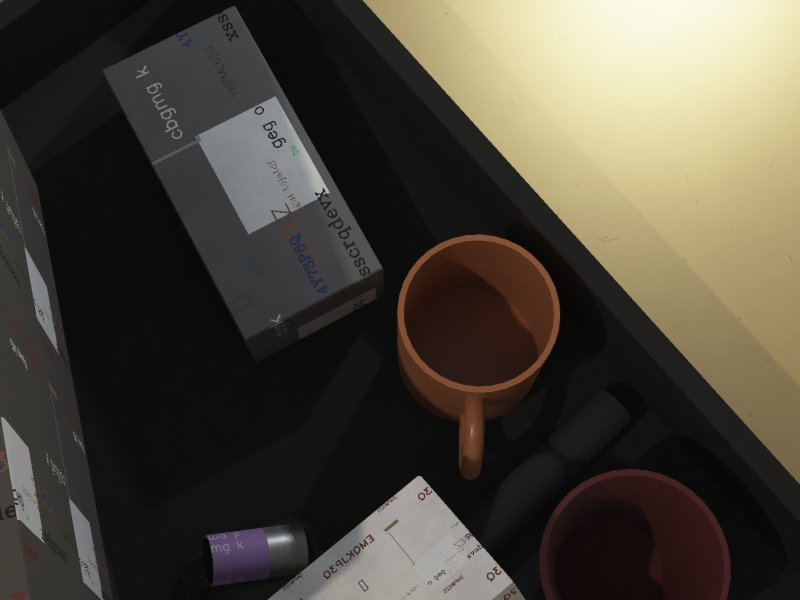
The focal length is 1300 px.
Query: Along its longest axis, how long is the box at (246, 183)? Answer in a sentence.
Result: At its longest, the box at (246, 183) measures roughly 17.9 centimetres.
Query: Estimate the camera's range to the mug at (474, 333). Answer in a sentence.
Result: From the viewpoint of this photo, the mug at (474, 333) is 72.7 centimetres away.
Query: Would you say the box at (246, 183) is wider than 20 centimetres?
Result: No.
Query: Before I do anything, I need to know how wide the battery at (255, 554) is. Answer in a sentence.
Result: The span of the battery at (255, 554) from edge to edge is 2.5 centimetres.
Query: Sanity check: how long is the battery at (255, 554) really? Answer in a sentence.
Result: In the real world, the longest dimension of the battery at (255, 554) is about 5.3 centimetres.
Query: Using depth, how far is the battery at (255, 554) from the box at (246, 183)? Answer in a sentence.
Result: The distance of the battery at (255, 554) from the box at (246, 183) is about 19.4 centimetres.
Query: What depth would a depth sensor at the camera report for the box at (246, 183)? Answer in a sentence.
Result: The depth of the box at (246, 183) is 69.4 centimetres.
